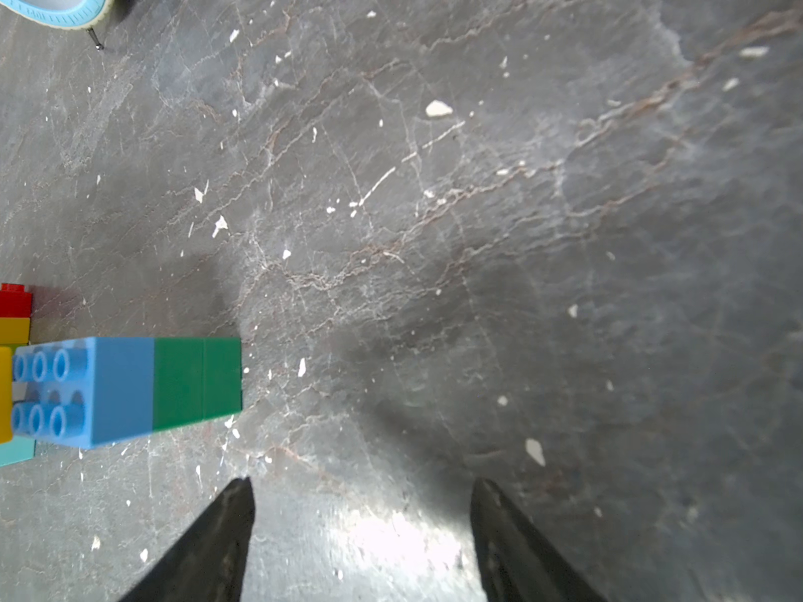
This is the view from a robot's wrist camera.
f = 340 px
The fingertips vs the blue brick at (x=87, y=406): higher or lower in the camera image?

Lower

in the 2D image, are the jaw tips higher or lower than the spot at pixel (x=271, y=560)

Higher

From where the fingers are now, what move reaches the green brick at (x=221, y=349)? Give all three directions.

Left 2.5 inches, up 0.2 inches, forward 2.4 inches

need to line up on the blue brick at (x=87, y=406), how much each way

Left 3.5 inches, up 0.4 inches

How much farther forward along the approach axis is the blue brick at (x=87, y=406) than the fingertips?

0.8 inches

